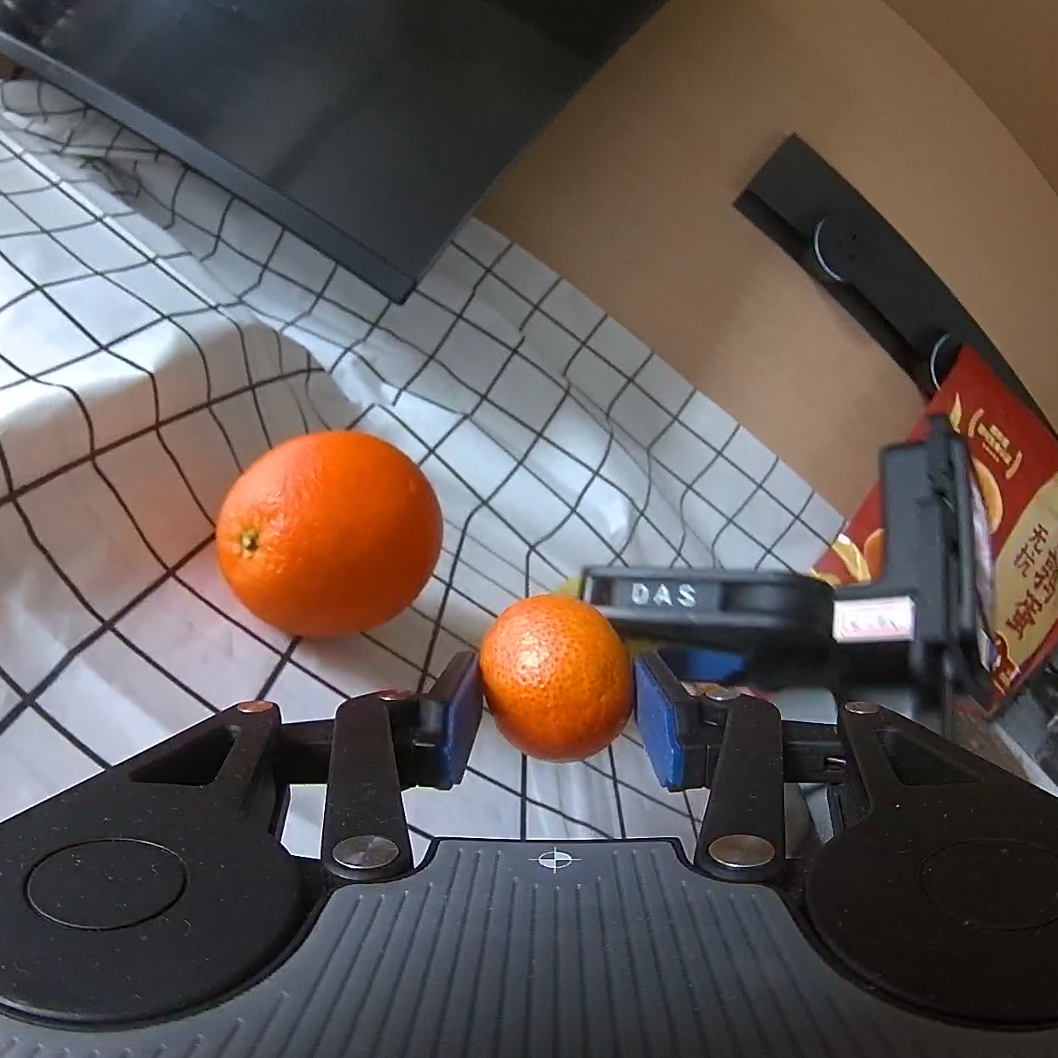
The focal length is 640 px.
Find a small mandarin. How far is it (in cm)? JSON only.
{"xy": [556, 677], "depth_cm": 12.7}
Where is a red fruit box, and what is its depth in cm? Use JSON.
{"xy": [1012, 530], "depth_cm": 43.4}
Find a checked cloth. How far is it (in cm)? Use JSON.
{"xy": [40, 360], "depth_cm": 16.2}
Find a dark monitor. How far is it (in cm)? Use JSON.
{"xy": [313, 78], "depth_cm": 29.7}
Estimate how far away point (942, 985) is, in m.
0.04
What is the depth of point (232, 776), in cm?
7.0
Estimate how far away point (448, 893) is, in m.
0.06
